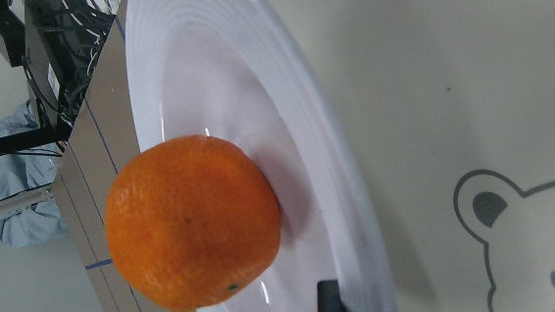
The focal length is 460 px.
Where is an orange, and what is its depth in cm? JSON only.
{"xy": [192, 216], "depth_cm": 16.5}
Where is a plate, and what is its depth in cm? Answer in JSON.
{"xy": [217, 67], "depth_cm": 20.6}
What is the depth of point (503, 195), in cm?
18.3
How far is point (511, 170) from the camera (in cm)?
17.7
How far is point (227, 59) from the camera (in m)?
0.20
